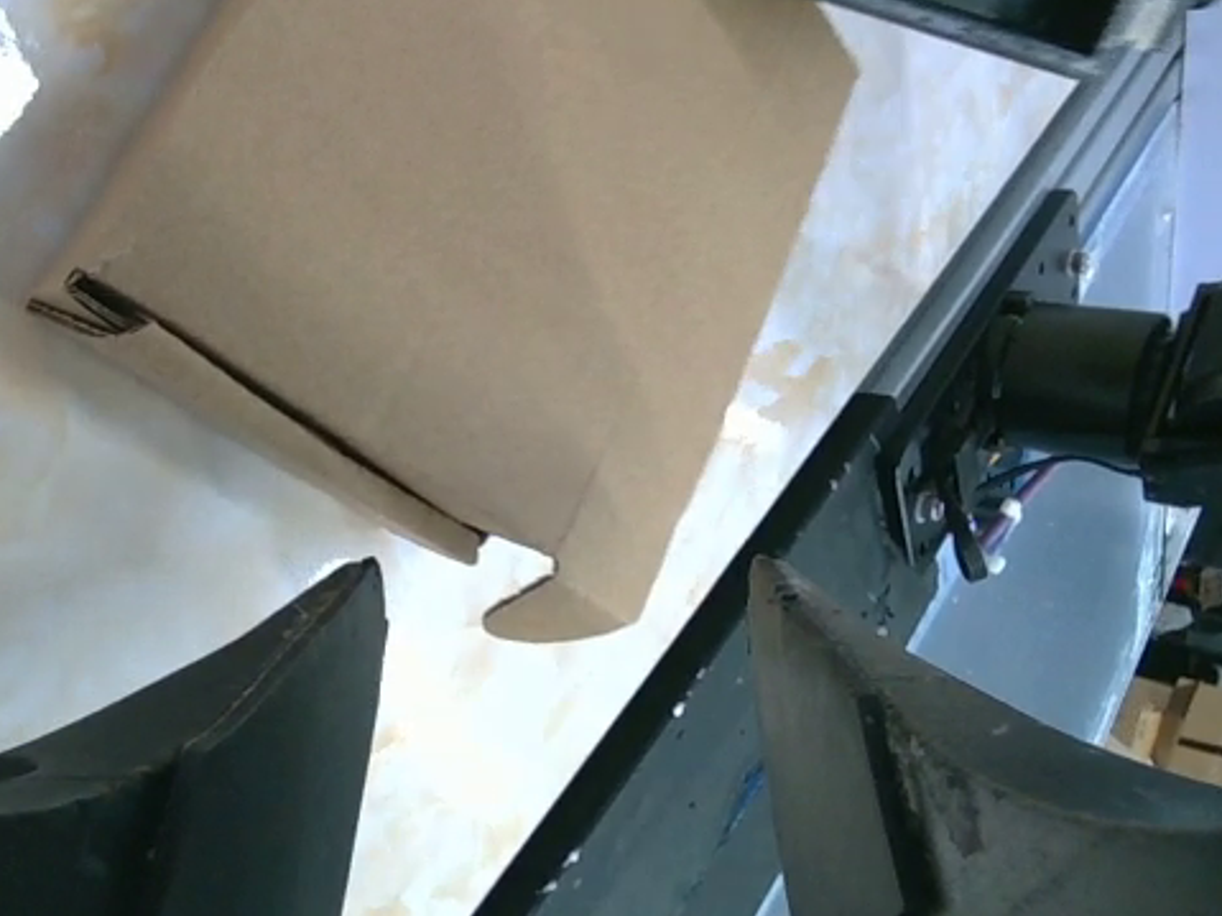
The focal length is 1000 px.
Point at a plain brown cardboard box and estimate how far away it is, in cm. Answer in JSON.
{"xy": [445, 228], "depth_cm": 14.8}
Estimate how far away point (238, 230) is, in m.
0.130
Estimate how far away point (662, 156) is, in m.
0.171
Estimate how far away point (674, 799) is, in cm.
30.5
